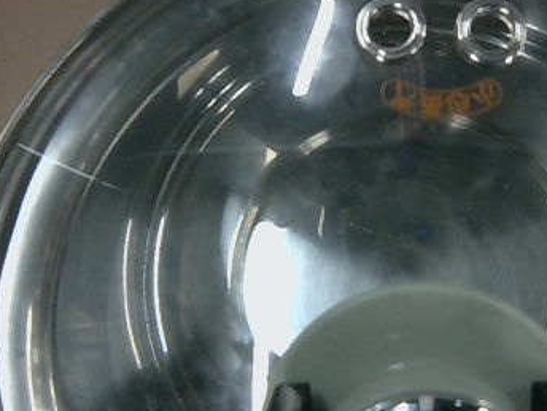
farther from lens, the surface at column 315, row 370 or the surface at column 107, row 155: The surface at column 107, row 155.
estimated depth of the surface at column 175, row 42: 7.6 inches.
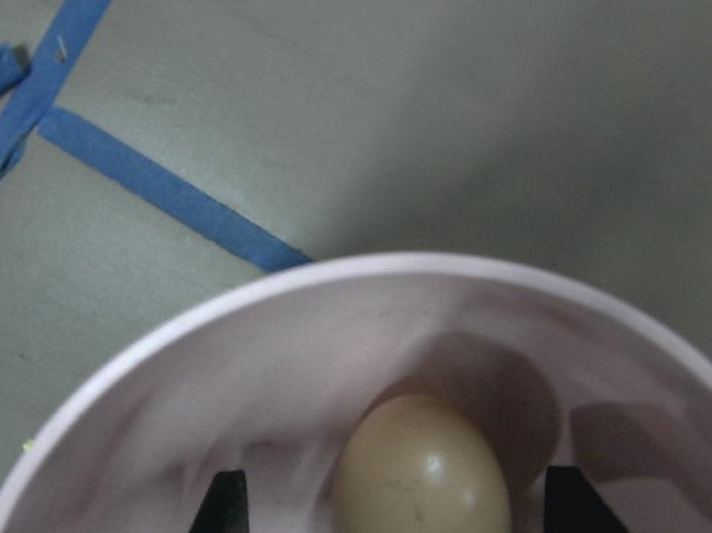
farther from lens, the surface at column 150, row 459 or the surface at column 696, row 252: The surface at column 696, row 252.
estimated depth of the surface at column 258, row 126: 6.3 inches.
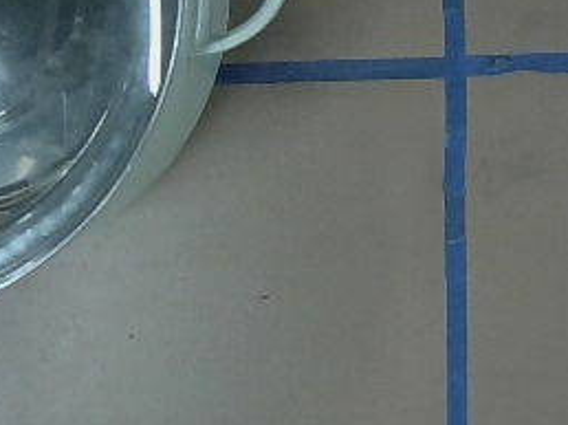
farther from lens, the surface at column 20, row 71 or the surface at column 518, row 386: The surface at column 518, row 386.
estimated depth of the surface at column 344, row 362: 19.7 inches.
